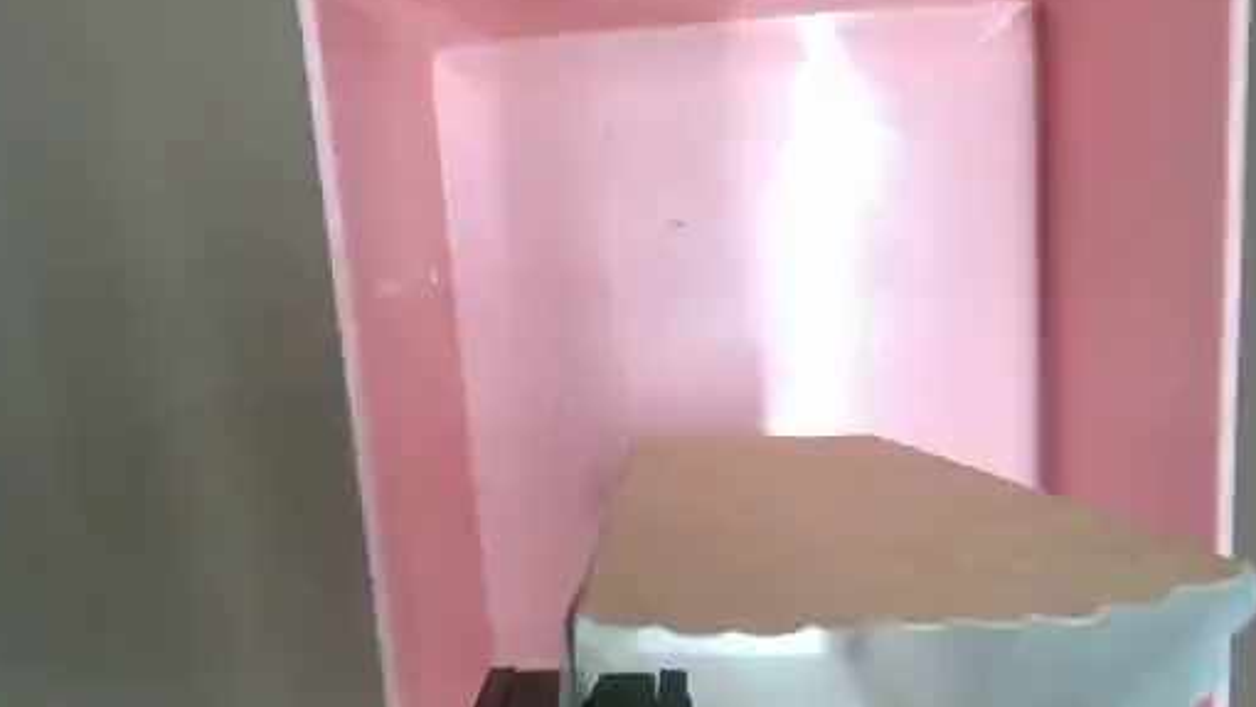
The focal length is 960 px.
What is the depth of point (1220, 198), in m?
0.248
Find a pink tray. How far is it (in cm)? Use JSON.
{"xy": [865, 146], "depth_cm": 34.0}
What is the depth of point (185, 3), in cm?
33.7
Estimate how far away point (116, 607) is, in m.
0.373
